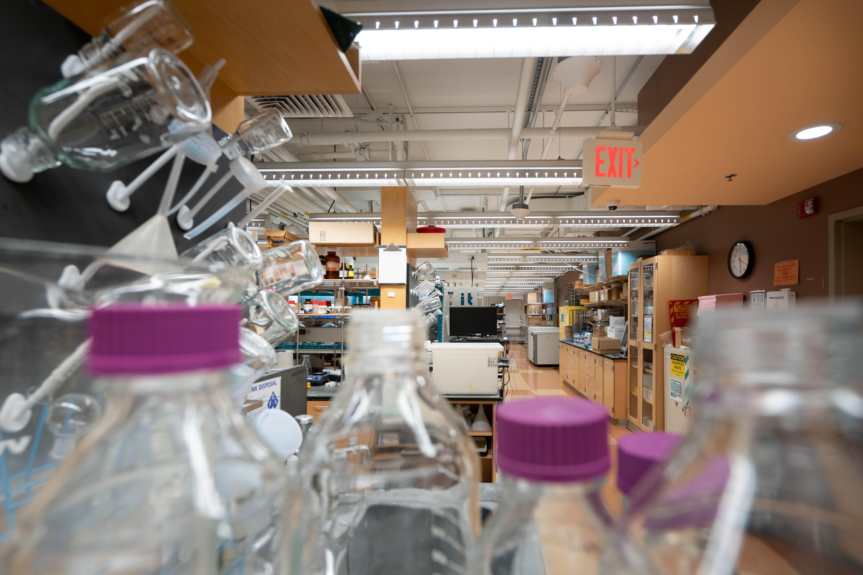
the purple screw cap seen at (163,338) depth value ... 0.173m.
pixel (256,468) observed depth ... 0.187m.
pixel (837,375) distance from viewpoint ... 0.172m.
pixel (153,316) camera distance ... 0.172m.
